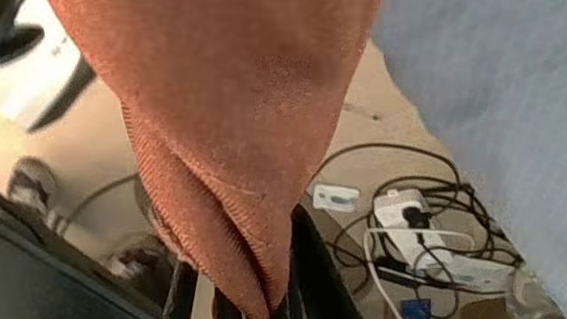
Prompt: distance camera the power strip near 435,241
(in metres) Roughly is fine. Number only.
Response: 1.2

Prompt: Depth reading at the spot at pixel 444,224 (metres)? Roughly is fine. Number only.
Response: 1.2

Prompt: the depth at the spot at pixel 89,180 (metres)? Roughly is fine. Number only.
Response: 1.2

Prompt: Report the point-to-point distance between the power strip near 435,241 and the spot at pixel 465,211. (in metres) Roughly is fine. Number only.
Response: 0.1

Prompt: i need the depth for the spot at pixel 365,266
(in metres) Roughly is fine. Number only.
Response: 1.3

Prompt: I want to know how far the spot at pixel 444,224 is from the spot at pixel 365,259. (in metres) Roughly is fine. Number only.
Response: 0.2

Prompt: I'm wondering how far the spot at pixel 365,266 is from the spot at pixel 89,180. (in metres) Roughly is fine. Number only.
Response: 0.6

